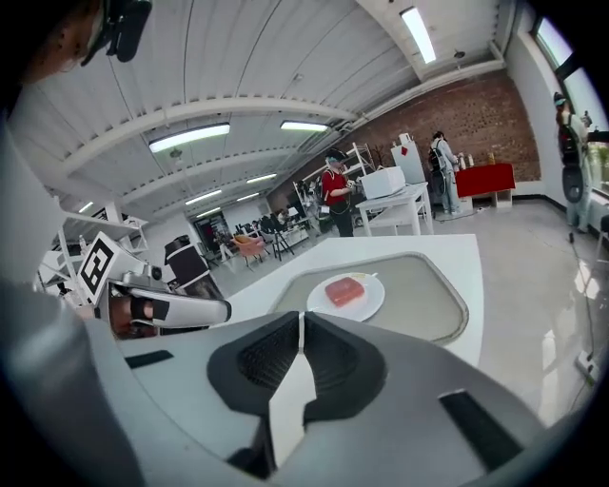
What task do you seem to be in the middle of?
It looks like I'm about to cut or handle the reddish food on the plate with the blade-like object in my gripper.

how far is it the spot at column 216, row 179 to the meat at column 345, row 289
No need to be exact.
524 cm

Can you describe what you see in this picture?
A gripper holding a pale, blade-like object points at a white table with a tray and a plate of reddish food, while people stand in a large room with a brick wall behind.

Estimate the distance between the camera and the plate at column 370, row 303. No need to be exact.
23 cm

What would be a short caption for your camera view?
Gripper facing a tray in a workshop

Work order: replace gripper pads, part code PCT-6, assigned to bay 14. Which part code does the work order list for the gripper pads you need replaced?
PCT-6

how far the spot at column 411, row 266 from the spot at column 394, row 119
No need to be exact.
401 cm

Report the point-to-point distance between the spot at column 356, row 269 and the plate at column 370, row 303. No need to be exact.
14 cm

